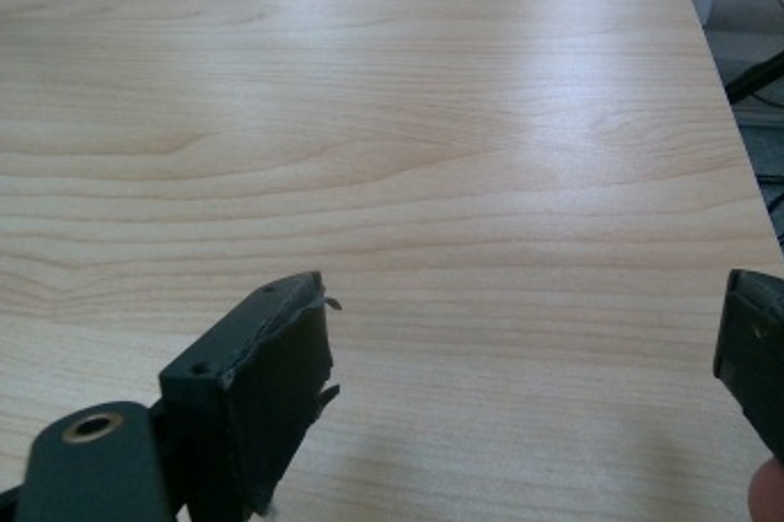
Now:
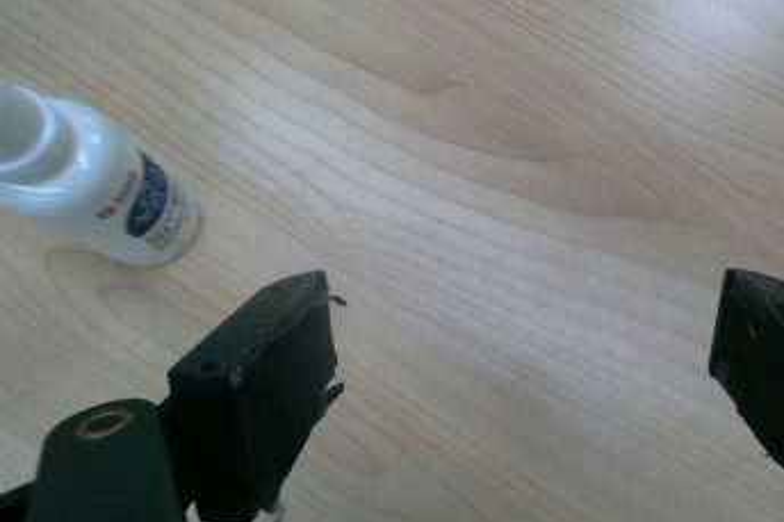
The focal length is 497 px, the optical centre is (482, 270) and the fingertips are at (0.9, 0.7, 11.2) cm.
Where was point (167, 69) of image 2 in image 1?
out of view
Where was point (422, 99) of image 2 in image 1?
[170, 155]
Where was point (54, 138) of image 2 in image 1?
out of view
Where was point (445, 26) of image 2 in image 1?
[187, 102]
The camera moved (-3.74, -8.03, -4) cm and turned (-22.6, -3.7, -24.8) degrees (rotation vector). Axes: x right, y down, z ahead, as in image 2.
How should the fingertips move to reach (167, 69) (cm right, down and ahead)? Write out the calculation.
Same point in image 1: out of view, so can't triangulate
Depth by eye ≈ 17.5 cm
Right of the camera ≈ -11.2 cm
Down from the camera ≈ -7.2 cm
Offset = (right, down, depth) − fingertips = (-11.2, -7.2, 17.5) − (0.9, 0.7, 11.2) = (-12.1, -7.9, 6.3) cm
Would closing now pinch that exact spot? no
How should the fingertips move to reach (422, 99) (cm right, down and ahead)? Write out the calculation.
Same point in image 1: (170, 155)
Lens distortion: small
With the camera's turn undone = (170, 155) rotated by (22.6, 3.7, 24.8) degrees = (279, -225)
Parallax in y = -225 − 99 = -324 px
Pixels from centre = -225 − 270 = -495 px
Depth = (focal length × move down − pixels from centre × move ahead) / parallax = (497 × (-8.03) − (-495) × (-4)) / (-324) = (-3990.91 − 1980) / (-324) = -5970.91 / (-324) = 18.4 cm
Right of the camera = (x − centre x) × depth / focal length = (422 − 482) × 18.4 / 497 = -2.2 cm
Down from the camera = (y − centre y) × depth / focal length = (99 − 270) × 18.4 / 497 = -6.3 cm
Offset = (right, down, depth) − fingertips = (-2.2, -6.3, 18.4) − (0.9, 0.7, 11.2) = (-3.1, -7.0, 7.2) cm
Would closing now pinch that exact spot? no
